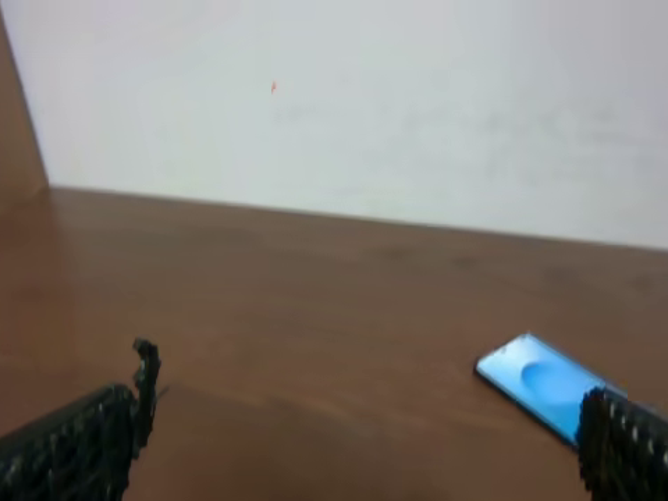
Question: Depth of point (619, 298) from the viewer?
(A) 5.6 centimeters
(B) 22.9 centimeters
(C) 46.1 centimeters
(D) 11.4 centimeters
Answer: (C) 46.1 centimeters

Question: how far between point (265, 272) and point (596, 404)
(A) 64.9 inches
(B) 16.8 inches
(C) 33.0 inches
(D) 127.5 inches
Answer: (B) 16.8 inches

